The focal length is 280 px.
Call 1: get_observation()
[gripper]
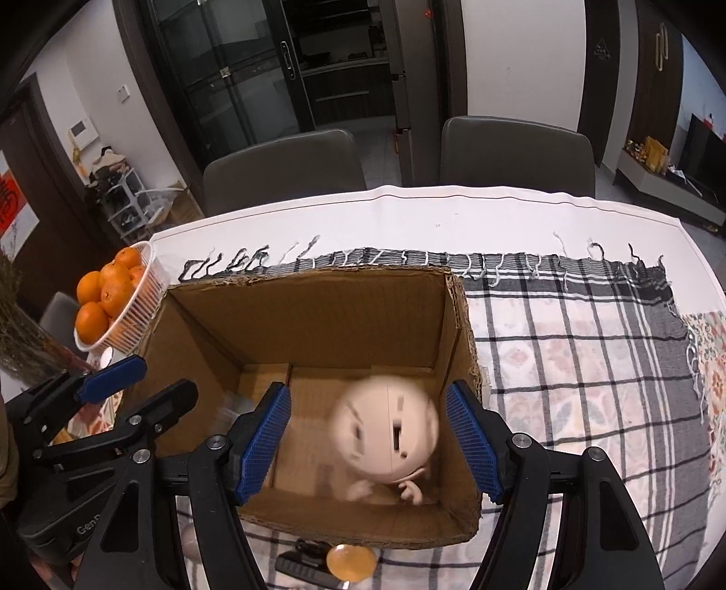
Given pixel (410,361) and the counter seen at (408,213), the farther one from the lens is the counter seen at (408,213).
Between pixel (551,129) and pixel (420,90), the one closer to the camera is pixel (551,129).
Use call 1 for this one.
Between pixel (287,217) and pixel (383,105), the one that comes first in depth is pixel (287,217).
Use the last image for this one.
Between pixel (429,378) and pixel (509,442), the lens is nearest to pixel (509,442).
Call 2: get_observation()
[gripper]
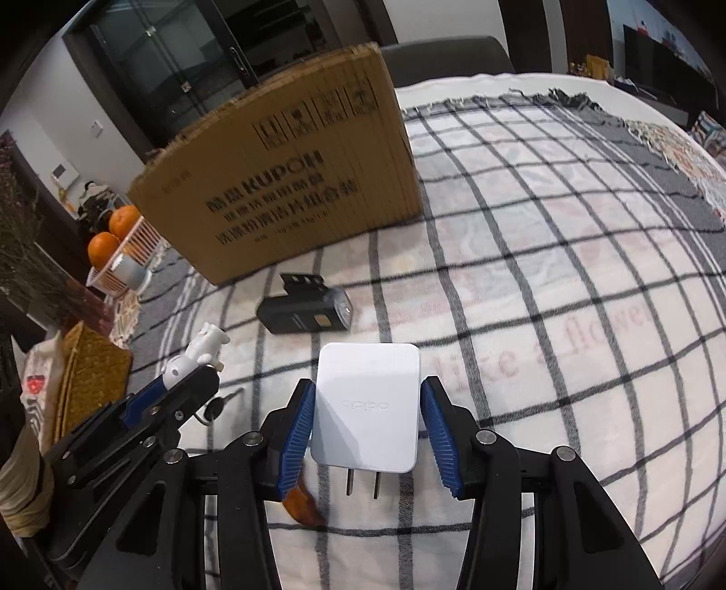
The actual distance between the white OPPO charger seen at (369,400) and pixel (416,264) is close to 134 mm.
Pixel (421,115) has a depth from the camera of 359 mm.
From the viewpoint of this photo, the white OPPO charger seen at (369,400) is 103 mm away.
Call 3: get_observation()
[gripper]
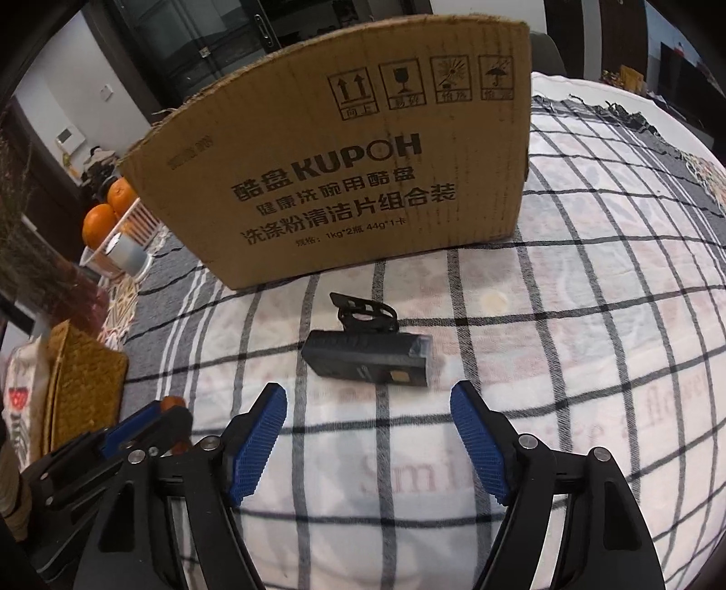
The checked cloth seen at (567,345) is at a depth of 136 mm.
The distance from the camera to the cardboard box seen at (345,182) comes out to 134 mm.
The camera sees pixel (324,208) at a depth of 149 mm.
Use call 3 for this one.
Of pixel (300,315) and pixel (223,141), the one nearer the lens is pixel (223,141).
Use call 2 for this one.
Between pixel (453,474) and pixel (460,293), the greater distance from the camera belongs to pixel (460,293).
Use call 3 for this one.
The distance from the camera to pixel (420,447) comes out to 136 mm.
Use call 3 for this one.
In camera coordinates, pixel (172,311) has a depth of 244 mm.
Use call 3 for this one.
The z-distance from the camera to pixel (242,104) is 87 mm.
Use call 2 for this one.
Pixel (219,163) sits 160 mm from the camera.
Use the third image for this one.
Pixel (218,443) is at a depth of 69 mm.
